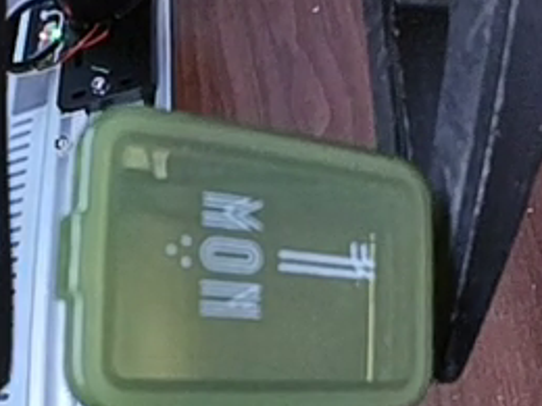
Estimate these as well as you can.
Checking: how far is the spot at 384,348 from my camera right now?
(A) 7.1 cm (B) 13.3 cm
(A) 7.1 cm
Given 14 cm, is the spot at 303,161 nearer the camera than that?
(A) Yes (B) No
(A) Yes
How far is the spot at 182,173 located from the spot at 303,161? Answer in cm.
1.3 cm
